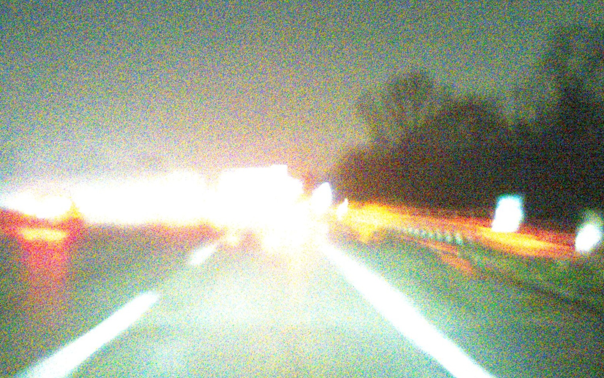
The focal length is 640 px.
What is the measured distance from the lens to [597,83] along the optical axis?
99.7 feet

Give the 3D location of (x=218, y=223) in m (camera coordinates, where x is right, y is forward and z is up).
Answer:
(-6.65, 51.16, -2.64)

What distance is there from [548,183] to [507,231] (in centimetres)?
196

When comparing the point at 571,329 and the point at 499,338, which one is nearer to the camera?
the point at 499,338

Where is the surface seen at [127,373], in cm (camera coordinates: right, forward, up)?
(-157, 576, -159)

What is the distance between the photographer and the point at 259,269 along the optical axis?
1414 cm

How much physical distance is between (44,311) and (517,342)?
6116mm

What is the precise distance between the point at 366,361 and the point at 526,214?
1305 cm

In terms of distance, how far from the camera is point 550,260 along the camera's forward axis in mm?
14989

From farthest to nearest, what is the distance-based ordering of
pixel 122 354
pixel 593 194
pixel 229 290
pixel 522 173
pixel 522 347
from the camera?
pixel 522 173
pixel 593 194
pixel 229 290
pixel 522 347
pixel 122 354

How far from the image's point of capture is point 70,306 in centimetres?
920

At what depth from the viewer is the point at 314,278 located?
1331 cm

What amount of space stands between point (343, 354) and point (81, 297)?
545 centimetres

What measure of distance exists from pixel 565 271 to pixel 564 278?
760mm

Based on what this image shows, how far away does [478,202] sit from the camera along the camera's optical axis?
1829cm

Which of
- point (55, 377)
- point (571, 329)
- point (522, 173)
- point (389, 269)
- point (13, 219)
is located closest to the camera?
point (55, 377)

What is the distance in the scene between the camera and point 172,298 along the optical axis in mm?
10120

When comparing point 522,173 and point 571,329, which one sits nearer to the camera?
point 571,329

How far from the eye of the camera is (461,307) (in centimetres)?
970

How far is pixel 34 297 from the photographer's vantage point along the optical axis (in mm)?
10031

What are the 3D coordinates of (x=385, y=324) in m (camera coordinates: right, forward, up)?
(1.07, 8.30, -1.66)

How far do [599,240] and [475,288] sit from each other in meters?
2.52

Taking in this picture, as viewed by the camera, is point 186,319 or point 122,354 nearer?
point 122,354
